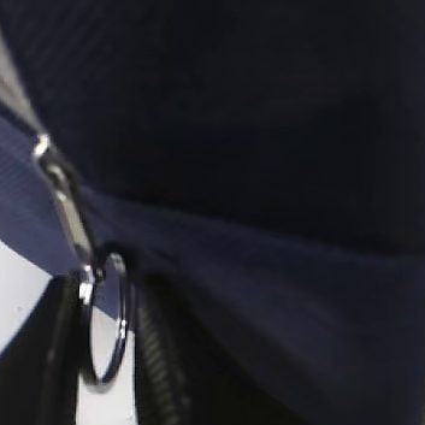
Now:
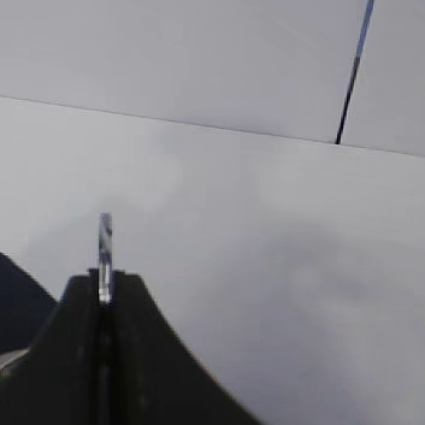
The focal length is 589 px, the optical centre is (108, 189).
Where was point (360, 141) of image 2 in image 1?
out of view
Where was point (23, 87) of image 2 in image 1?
out of view
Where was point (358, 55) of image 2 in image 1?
out of view
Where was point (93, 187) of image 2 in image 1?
out of view
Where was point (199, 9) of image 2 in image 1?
out of view
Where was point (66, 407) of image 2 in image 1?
on the gripper
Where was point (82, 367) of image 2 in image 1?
on the gripper
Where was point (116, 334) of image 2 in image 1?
on the gripper
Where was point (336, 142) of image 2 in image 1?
out of view
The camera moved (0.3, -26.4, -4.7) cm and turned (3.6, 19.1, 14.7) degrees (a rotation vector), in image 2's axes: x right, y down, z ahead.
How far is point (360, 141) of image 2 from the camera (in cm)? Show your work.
Same point in image 1: out of view, so can't triangulate
Depth ≈ 49.1 cm
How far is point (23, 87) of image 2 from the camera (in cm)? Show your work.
Same point in image 1: out of view, so can't triangulate
Depth ≈ 58.3 cm
